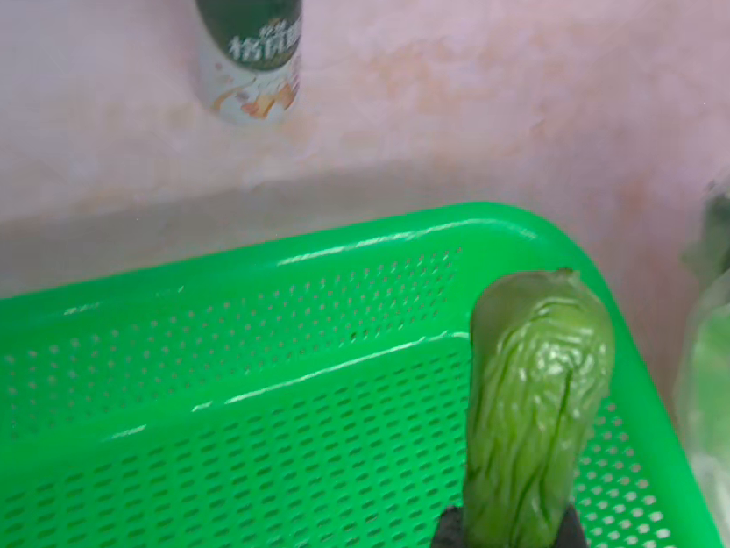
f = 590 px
1. I'd like to know the distance between the point at <117, 53> and the point at <368, 506>. Measure in centimetres.
32.3 centimeters
2. Depth to the point at <11, 283>, please. Measure in centimetres.
37.2 centimeters
3. Need depth of the point at <294, 208> from the camera. Measure in centimetres.
40.5 centimeters
4. Give me the range from the camera to the point at <315, 53>. Measure in centimetres.
45.6 centimeters
5. Work out how far the point at <11, 283> is from the point at <620, 48>. Measure in centimetres.
48.5 centimeters
